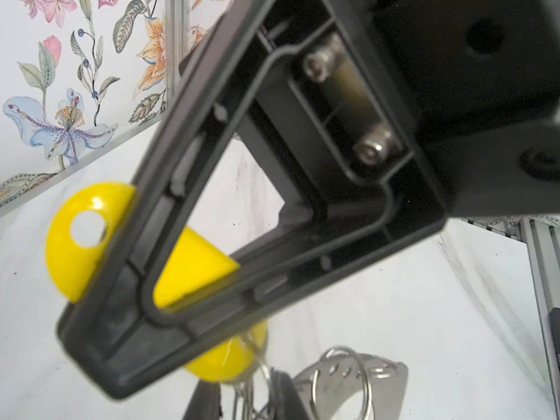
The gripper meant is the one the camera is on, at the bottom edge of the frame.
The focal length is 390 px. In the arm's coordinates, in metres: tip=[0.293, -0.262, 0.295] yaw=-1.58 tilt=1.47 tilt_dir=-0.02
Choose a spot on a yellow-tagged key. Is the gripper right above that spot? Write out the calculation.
Yellow-tagged key: pixel (199, 264)
Going straight down, the gripper lands at: (242, 400)
Gap right in the picture ≈ -0.012 m
Gap up in the picture ≈ 0.005 m
Picture right, in the arm's axes = (cos(yaw), sin(yaw)) = (cos(-1.58), sin(-1.58)) = (-0.009, -1.000)
Picture up, in the arm's axes = (-sin(yaw), cos(yaw)) = (1.000, -0.009)
Move = gap right × picture right + gap up × picture up = -0.012 × (-0.009, -1.000) + 0.005 × (1.000, -0.009) = (0.005, 0.012) m
New position = tip + move = (0.293, -0.262) + (0.005, 0.012) = (0.298, -0.250) m
Length of the move = √(0.005² + 0.012²) = 0.013 m
Lined up (within 0.02 m)? 0.013 < 0.02, so yes
